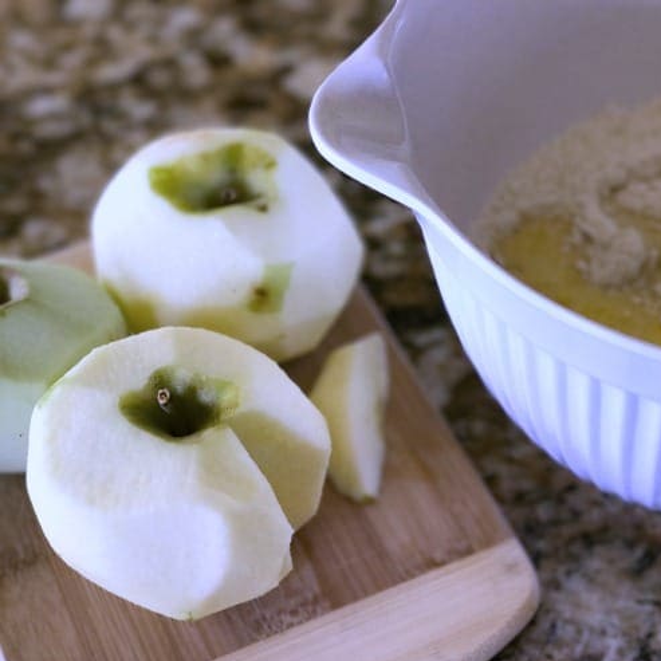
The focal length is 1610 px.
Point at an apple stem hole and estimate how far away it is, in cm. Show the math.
Location: (180, 402)
Opposite edges: (121, 408), (237, 397)
Size in pixels = √((237 - 121)² + (408 - 397)²) = 117 px
Real size ≈ 2.9 cm
Distance from the camera = focal length · real size / size in pixels = 1610 · 2.9 / 117 = 39.9 cm
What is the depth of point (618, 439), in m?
0.383
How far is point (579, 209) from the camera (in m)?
0.467
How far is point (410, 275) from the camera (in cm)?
51.2
